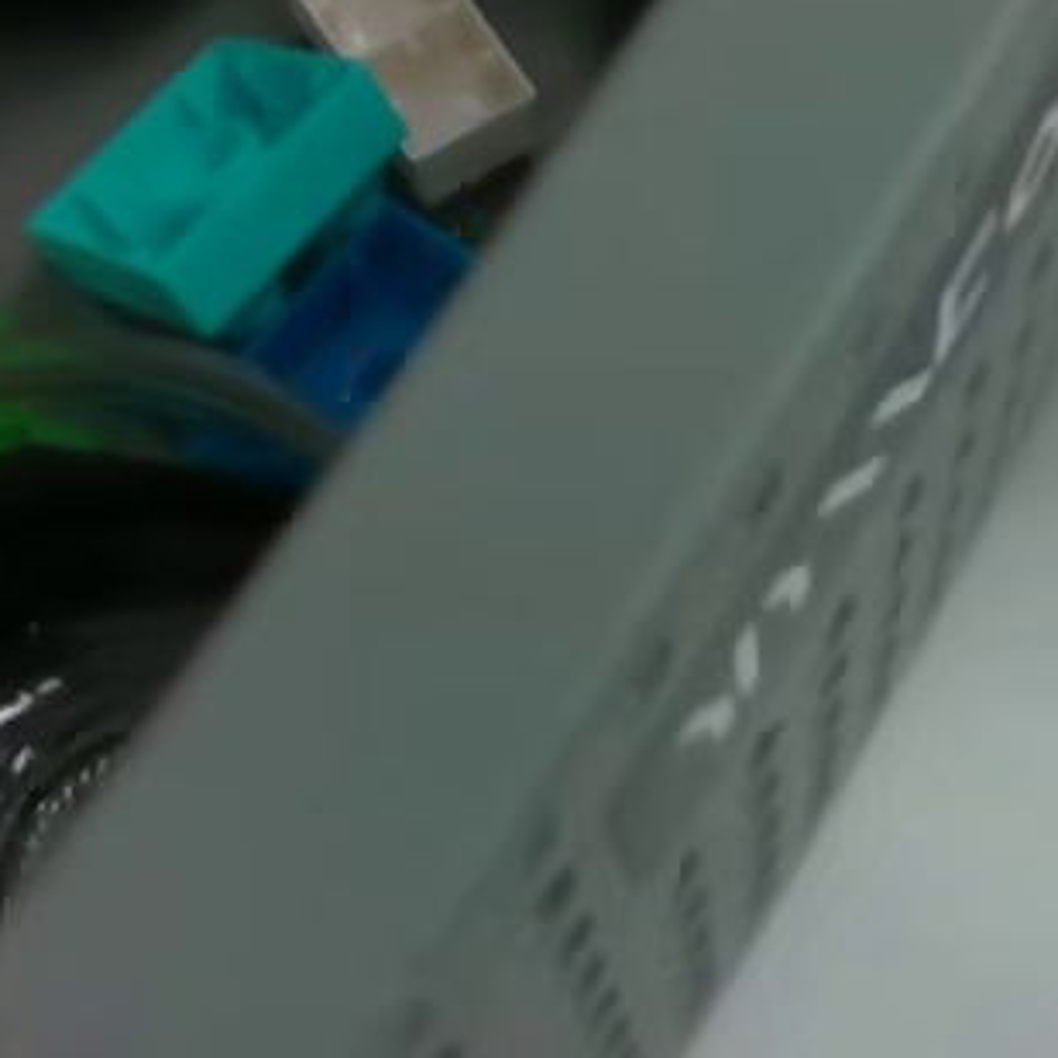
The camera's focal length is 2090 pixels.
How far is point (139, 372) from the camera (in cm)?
17.9
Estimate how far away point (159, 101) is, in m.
0.231
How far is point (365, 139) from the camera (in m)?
0.220
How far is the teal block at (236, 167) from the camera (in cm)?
22.5
